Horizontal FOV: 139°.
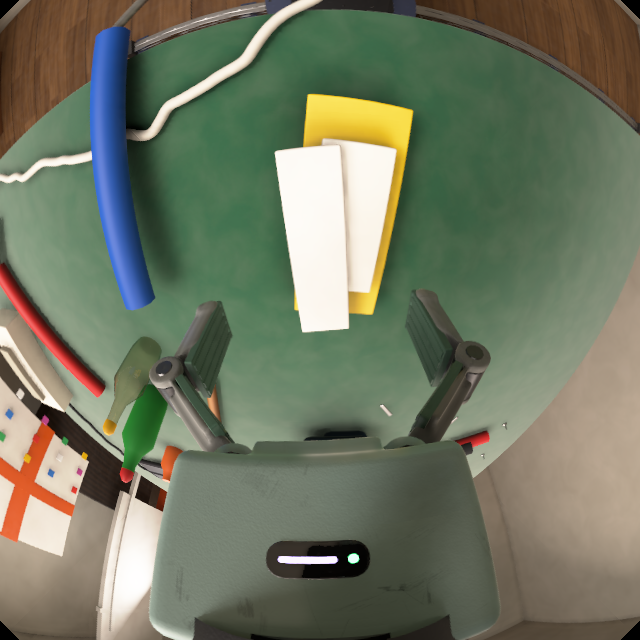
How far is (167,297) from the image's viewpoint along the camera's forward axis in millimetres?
317

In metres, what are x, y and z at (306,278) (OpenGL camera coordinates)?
(-0.012, 0.038, -0.239)

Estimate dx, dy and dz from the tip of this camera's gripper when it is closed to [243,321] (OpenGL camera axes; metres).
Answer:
(-0.101, -0.006, -0.209)

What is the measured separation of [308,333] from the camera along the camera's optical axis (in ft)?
1.184

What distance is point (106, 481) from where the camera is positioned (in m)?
1.504

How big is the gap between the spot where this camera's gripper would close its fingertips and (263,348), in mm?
258

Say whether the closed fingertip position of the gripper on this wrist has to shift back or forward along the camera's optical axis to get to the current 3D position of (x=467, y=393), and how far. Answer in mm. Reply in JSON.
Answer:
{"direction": "back", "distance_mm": 50}

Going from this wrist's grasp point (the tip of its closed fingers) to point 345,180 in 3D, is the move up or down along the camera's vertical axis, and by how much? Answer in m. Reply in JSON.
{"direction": "up", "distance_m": 0.108}

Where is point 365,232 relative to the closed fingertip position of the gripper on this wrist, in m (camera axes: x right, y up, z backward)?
(0.041, 0.073, -0.084)

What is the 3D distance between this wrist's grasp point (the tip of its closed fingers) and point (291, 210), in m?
0.107

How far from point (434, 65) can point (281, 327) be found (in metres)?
0.365

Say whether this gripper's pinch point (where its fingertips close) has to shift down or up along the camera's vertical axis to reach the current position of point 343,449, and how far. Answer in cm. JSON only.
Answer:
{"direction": "down", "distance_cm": 3.5}

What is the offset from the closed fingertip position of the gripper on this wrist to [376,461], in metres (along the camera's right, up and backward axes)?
(0.014, -0.034, 0.086)

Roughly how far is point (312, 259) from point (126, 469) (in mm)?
445

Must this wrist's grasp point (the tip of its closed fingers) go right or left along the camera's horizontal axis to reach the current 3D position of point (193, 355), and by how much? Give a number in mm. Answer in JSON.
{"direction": "left", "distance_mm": 50}

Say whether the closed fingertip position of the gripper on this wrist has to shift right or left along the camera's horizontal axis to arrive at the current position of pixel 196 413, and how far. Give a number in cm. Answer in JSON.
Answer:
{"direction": "left", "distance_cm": 3.9}

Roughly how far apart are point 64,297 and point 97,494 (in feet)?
7.785

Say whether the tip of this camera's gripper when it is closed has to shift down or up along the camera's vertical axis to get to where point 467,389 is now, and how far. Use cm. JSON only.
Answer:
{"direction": "down", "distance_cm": 3.0}

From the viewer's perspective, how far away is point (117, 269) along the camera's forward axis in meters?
0.215

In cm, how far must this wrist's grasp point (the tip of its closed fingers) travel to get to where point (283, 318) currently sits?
21.3
